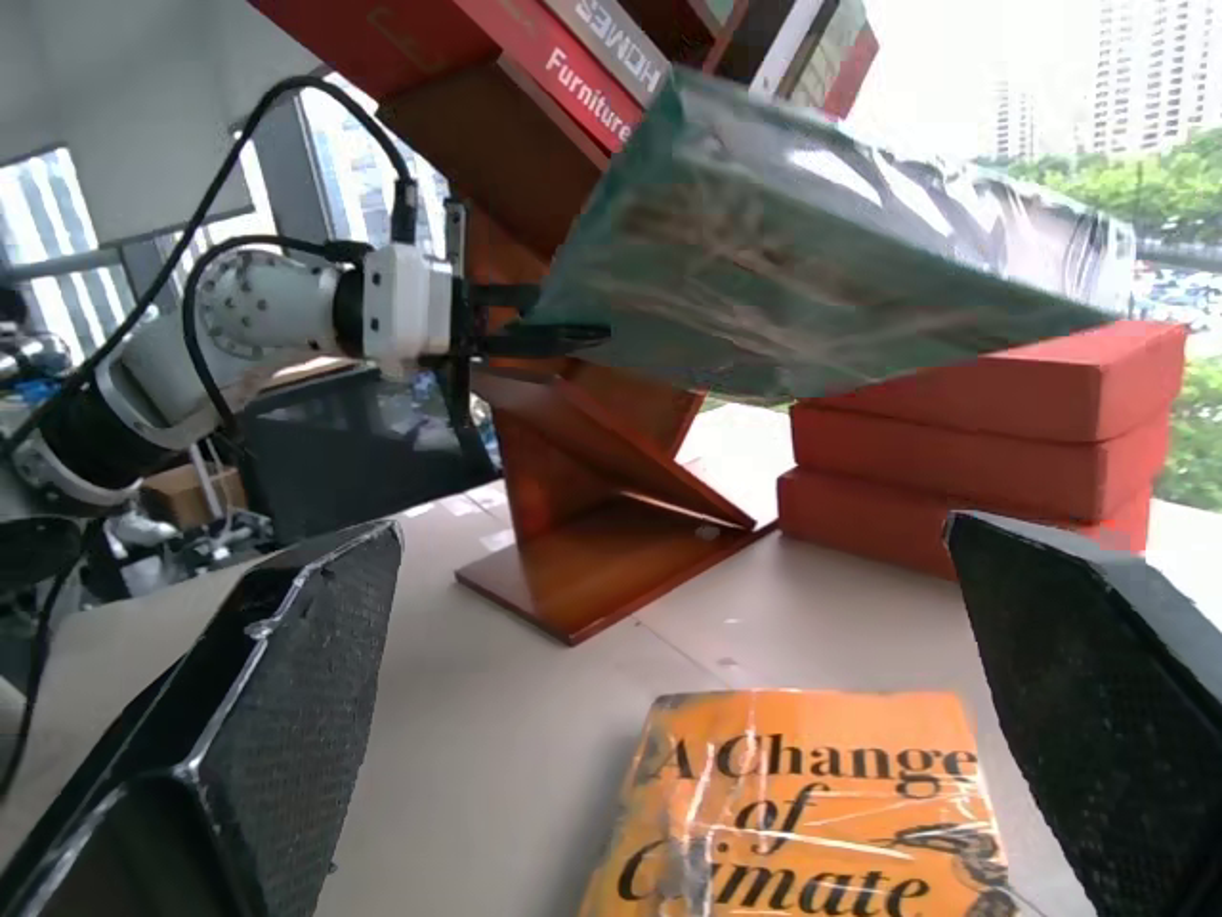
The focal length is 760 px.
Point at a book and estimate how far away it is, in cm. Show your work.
Pixel: (770, 801)
Edge pixels: (621, 803), (988, 803)
Size in the image = 988 - 621 = 367 px
True size ≈ 14.4 cm
Distance from the camera = focal length · true size / size in the image = 760 · 14.4 / 367 = 29.8 cm
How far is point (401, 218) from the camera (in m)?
0.348
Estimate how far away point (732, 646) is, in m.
0.463
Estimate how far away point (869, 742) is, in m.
0.323
